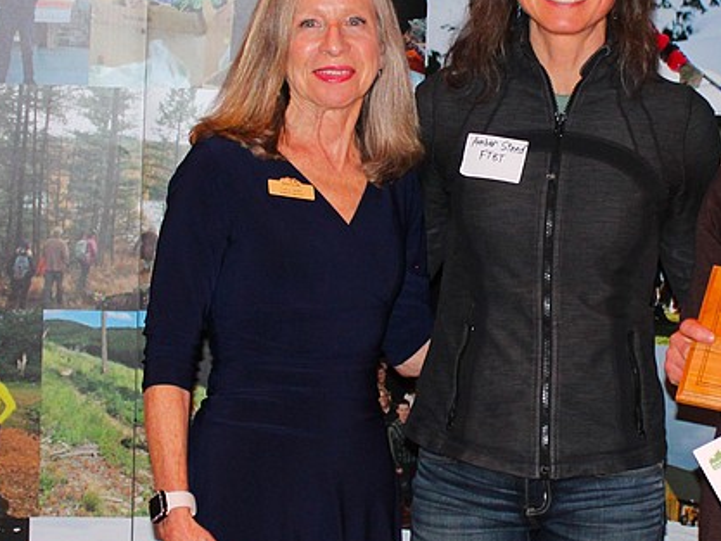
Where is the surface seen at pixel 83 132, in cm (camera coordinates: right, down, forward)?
(-59, -30, 349)

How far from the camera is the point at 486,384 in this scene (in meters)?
2.49

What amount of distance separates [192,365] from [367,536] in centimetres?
38

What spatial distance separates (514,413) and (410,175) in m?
0.43

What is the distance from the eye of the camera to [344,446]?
248 cm

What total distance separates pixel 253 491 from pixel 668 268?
78 centimetres

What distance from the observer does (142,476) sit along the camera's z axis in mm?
3550

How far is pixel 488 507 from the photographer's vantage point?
2514mm

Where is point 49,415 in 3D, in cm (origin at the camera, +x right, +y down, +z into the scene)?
(-67, 31, 352)

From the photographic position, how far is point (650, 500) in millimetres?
2519

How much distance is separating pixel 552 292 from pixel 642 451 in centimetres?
28

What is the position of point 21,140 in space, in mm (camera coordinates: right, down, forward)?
(-723, -277, 3462)

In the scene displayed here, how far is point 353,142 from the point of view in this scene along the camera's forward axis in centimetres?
258

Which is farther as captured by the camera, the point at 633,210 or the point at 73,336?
the point at 73,336

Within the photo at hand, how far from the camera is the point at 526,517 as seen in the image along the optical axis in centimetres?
252

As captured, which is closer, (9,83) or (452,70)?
(452,70)

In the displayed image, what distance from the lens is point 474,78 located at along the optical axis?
2.64 metres

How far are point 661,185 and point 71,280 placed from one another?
1.46 meters

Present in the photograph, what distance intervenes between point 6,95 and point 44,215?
27cm

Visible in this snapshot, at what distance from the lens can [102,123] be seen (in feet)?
11.5

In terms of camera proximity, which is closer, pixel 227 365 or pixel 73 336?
pixel 227 365
